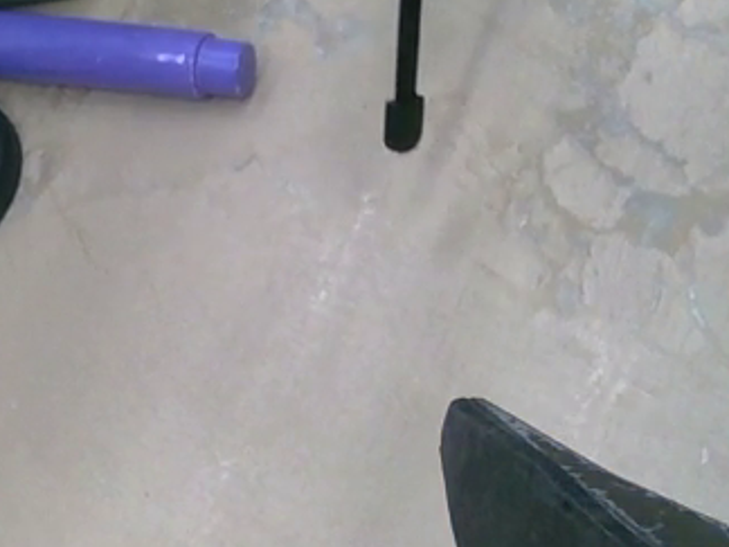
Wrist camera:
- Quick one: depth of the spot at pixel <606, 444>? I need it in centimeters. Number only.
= 35.9
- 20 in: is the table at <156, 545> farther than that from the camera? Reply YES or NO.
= NO
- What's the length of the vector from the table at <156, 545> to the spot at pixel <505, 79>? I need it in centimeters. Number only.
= 24.4
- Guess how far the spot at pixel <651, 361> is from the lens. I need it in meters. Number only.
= 0.370
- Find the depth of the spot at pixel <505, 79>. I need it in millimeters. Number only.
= 435
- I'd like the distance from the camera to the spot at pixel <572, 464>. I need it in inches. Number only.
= 4.6
